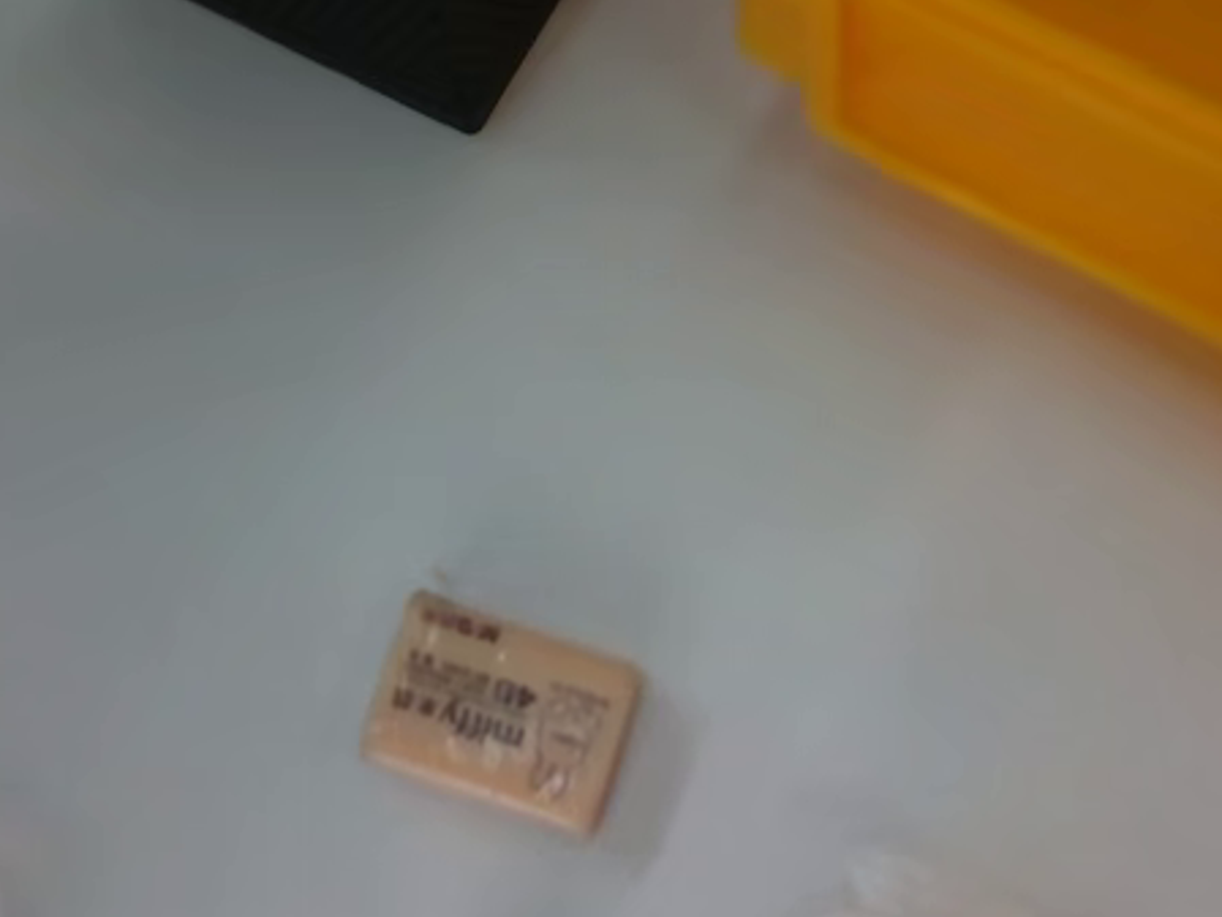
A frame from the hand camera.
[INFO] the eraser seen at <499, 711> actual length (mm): 33
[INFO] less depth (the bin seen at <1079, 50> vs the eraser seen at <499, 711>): bin
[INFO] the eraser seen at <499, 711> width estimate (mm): 22
